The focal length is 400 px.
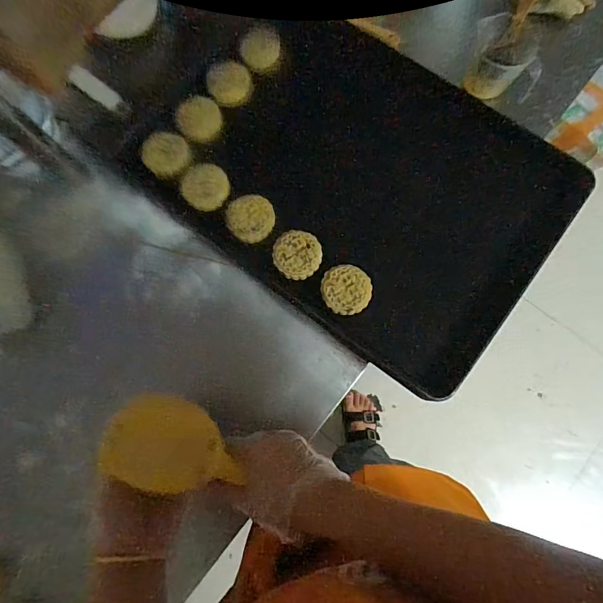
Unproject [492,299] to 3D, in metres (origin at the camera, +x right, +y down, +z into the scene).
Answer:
(0.250, -0.002, 0.524)

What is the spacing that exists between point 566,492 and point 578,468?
0.301 ft

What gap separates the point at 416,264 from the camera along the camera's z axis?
0.57 metres

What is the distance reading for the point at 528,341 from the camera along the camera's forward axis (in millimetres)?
1423

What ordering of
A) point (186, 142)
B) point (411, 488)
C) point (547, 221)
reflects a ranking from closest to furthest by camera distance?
point (547, 221)
point (186, 142)
point (411, 488)

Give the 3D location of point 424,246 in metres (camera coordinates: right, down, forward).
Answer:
(0.176, -0.078, 0.573)

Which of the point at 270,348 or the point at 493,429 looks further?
the point at 493,429

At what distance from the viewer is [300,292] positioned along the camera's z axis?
597 mm

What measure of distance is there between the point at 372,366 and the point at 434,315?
0.366ft

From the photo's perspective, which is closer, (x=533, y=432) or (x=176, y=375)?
(x=176, y=375)

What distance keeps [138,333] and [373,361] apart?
13.59 inches

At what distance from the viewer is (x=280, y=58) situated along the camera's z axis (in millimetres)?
601

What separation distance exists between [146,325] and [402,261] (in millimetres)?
390

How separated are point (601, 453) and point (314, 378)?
1.27 metres

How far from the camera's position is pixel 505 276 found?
0.52 m

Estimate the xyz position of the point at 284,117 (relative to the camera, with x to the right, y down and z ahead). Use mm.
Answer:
(-26, -280, 610)

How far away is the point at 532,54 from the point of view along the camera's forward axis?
597 millimetres

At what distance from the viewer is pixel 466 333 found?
0.53 metres

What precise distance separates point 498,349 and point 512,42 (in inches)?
43.80

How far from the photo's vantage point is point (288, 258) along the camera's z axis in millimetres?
549

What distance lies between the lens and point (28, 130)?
51.1 cm

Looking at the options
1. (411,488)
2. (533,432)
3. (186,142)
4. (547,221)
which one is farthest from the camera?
(533,432)

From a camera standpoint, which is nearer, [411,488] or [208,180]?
[208,180]
